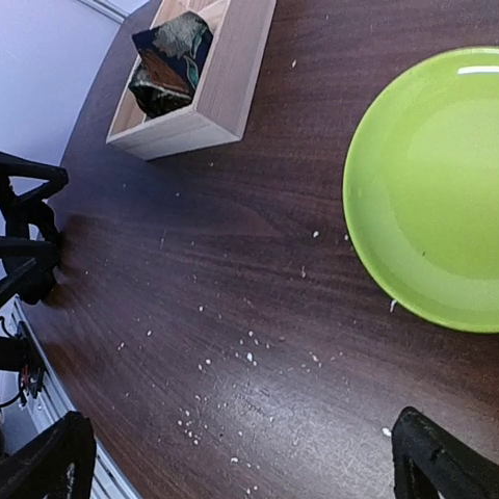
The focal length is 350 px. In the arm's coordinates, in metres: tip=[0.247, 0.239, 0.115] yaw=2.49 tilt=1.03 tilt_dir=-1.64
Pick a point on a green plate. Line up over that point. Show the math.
Green plate: pixel (453, 174)
Going straight down, the gripper lands at: (376, 403)
Error right in the image ≈ 0.064 m
Error up in the image ≈ 0.109 m
Image right, in the arm's axes = (cos(yaw), sin(yaw)) = (cos(2.49), sin(2.49)) = (-0.795, 0.606)
Image up, in the arm's axes = (-sin(yaw), cos(yaw)) = (-0.606, -0.795)
Move = error right × image right + error up × image up = 0.064 × (-0.795, 0.606) + 0.109 × (-0.606, -0.795) = (-0.117, -0.048) m
Target = tip + move = (0.247, 0.239) + (-0.117, -0.048) = (0.130, 0.191) m
Distance to move = √((-0.117)² + (-0.048)²) = 0.126 m
Lined up to begin with (within 0.02 m)? 0.126 ≥ 0.02, so no
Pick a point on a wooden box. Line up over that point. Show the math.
Wooden box: pixel (215, 119)
Going straight down, the gripper lands at: (376, 403)
Error right in the image ≈ -0.079 m
Error up in the image ≈ 0.206 m
Image right, in the arm's axes = (cos(yaw), sin(yaw)) = (cos(2.49), sin(2.49)) = (-0.795, 0.606)
Image up, in the arm's axes = (-sin(yaw), cos(yaw)) = (-0.606, -0.795)
Move = error right × image right + error up × image up = -0.079 × (-0.795, 0.606) + 0.206 × (-0.606, -0.795) = (-0.062, -0.212) m
Target = tip + move = (0.247, 0.239) + (-0.062, -0.212) = (0.185, 0.027) m
Distance to move = √((-0.062)² + (-0.212)²) = 0.221 m
Lined up to begin with (within 0.02 m)? 0.221 ≥ 0.02, so no
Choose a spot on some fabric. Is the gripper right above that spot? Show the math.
Fabric: pixel (174, 49)
Going straight down, the gripper lands at: (376, 403)
Error right in the image ≈ -0.083 m
Error up in the image ≈ 0.261 m
Image right, in the arm's axes = (cos(yaw), sin(yaw)) = (cos(2.49), sin(2.49)) = (-0.795, 0.606)
Image up, in the arm's axes = (-sin(yaw), cos(yaw)) = (-0.606, -0.795)
Move = error right × image right + error up × image up = -0.083 × (-0.795, 0.606) + 0.261 × (-0.606, -0.795) = (-0.092, -0.258) m
Target = tip + move = (0.247, 0.239) + (-0.092, -0.258) = (0.155, -0.019) m
Distance to move = √((-0.092)² + (-0.258)²) = 0.274 m
Lined up (within 0.02 m)? 0.274 ≥ 0.02, so no
